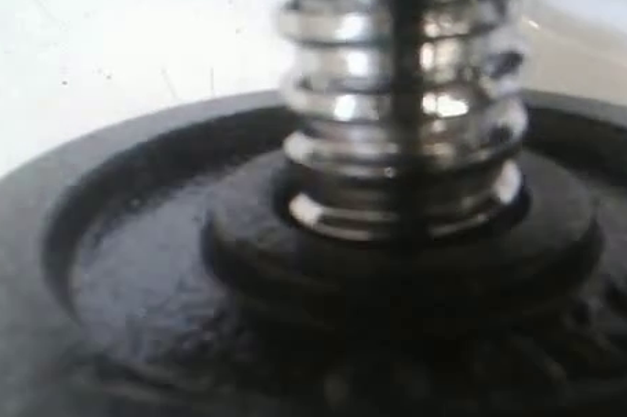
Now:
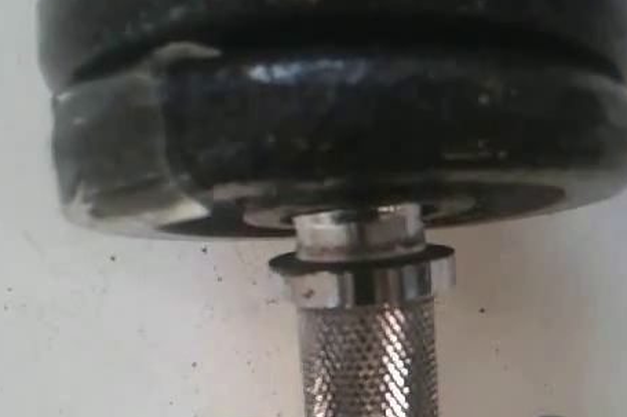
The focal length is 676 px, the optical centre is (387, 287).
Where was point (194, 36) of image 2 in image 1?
moved
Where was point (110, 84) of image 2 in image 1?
moved
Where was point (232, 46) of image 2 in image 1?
moved
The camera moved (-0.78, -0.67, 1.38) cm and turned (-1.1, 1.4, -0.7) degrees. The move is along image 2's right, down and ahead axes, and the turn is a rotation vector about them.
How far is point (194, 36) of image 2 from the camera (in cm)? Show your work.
Match in image 1: it moved, so can't triangulate
Depth by eye ≈ 7.0 cm
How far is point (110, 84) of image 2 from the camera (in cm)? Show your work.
Match in image 1: it moved, so can't triangulate
Depth by eye ≈ 7.4 cm
